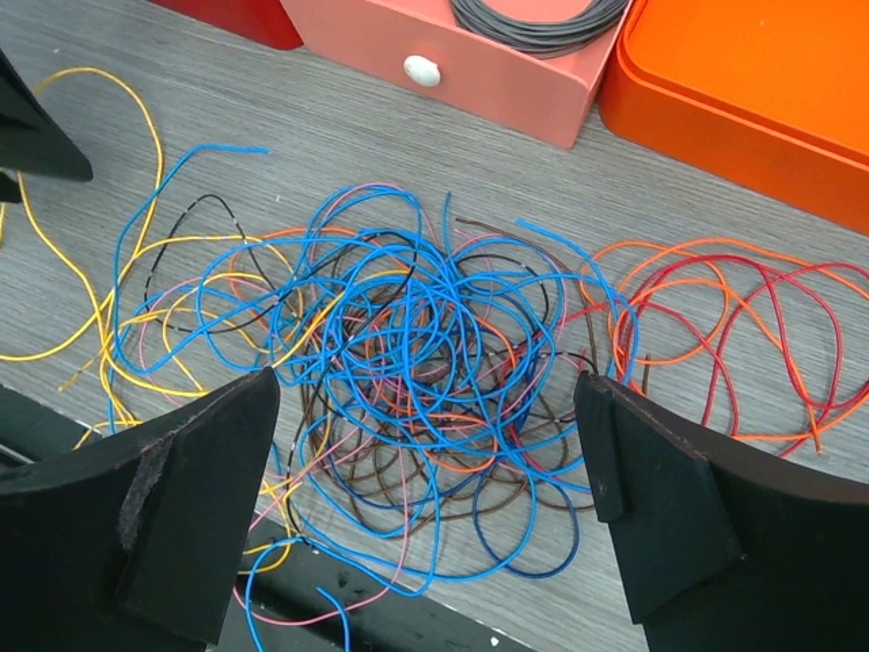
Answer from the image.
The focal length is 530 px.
Tell me the gap between the fingertips and the orange tray located at (747,88).
Options: 28.4 cm | 16.4 cm
28.4 cm
In this picture, the pink box located at (541,98) is left of the gripper or right?
Options: left | right
right
Measured only along the gripper's pointing direction, how far away from the fingertips is the pink box located at (541,98)?
Options: 18.4 cm | 8.6 cm | 4.1 cm
18.4 cm
